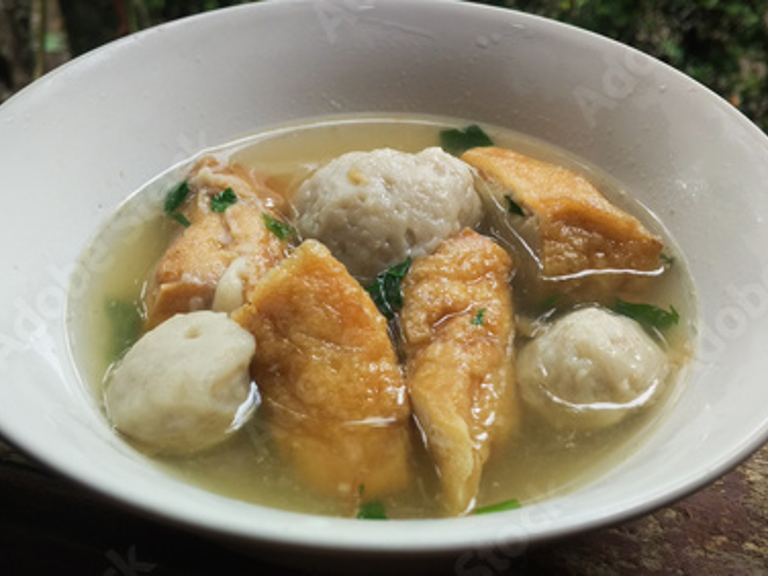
Relative to the camera, the golden brown fried tofu at (460, 358) sits at a depth of 0.279 metres.
Measured point to point, the white meatball at (387, 207) and the golden brown fried tofu at (460, 358) are 0.045 metres apart.
From the lens, the white meatball at (387, 207) is about 0.303 metres away.
The spot at pixel (695, 231) sits 0.311 metres from the camera.
Along the camera's viewing axis, the spot at pixel (662, 317) is 0.303 metres out.
From the look of it, the spot at pixel (286, 419) is 0.275 metres from the camera.
The spot at pixel (286, 419) and the spot at pixel (395, 297) sit about 0.043 metres from each other.
